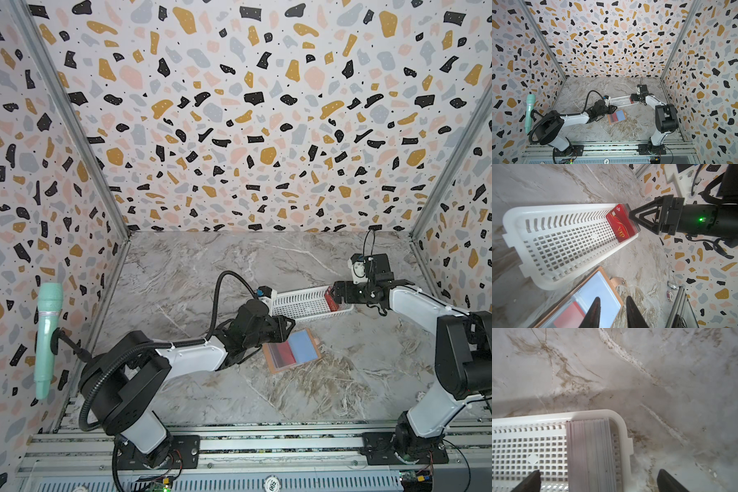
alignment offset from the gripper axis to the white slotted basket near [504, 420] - 0.118 metres to the left; 0.009 metres up.
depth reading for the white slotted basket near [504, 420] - 0.149 metres.
